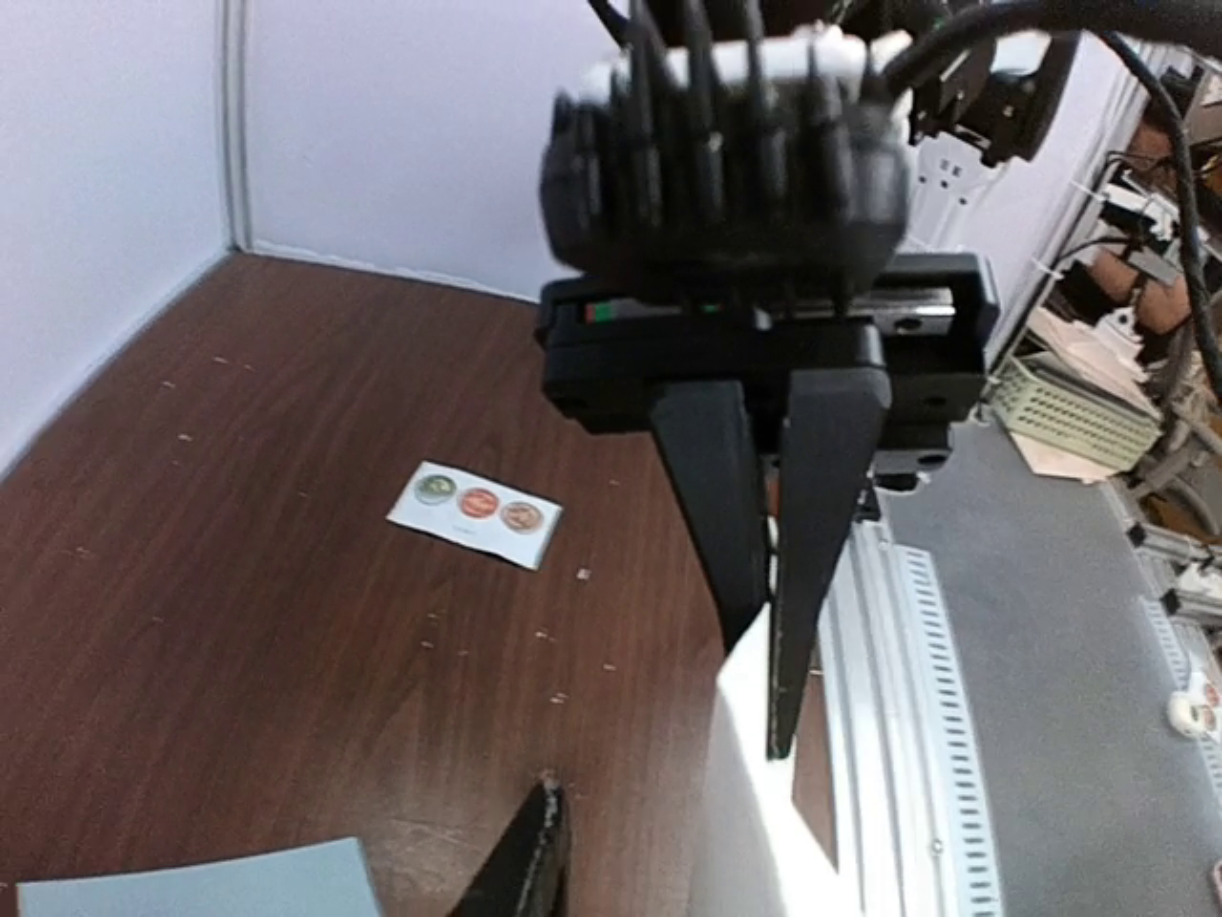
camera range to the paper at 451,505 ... 47.5 centimetres
